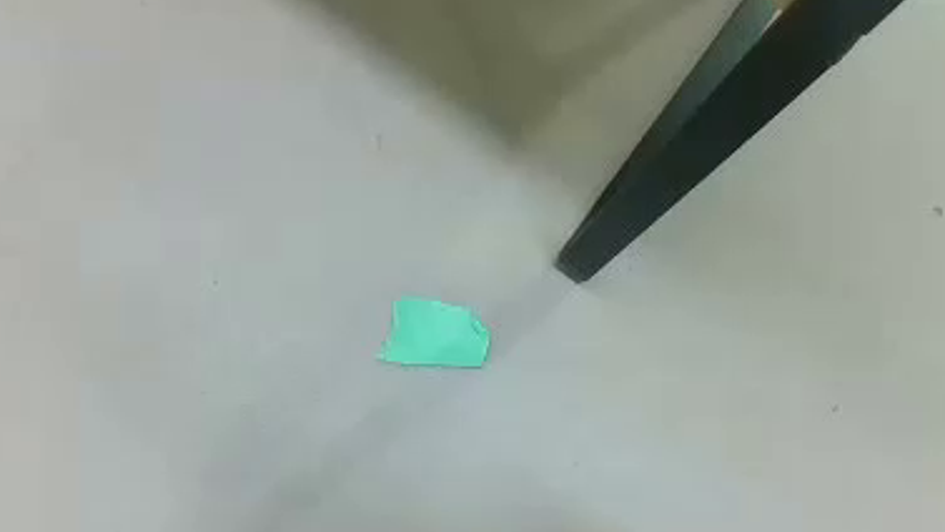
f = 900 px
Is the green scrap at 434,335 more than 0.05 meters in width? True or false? False
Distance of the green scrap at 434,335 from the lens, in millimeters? 260 millimeters
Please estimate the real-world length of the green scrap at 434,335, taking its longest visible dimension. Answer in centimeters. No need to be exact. 3 centimeters
